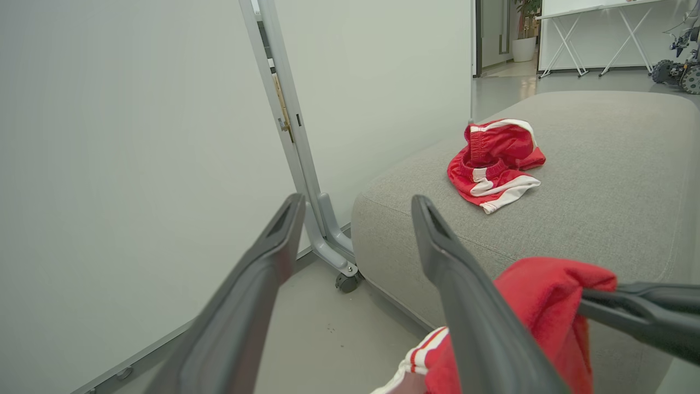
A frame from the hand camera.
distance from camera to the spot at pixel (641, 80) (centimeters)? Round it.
240 cm.

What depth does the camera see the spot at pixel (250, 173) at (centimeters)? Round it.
71 cm.

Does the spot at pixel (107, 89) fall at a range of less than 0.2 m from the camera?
Nope.

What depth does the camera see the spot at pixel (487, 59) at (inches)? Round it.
155 in.

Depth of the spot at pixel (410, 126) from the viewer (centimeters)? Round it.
107 cm.

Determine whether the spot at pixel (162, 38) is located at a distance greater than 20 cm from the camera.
Yep.

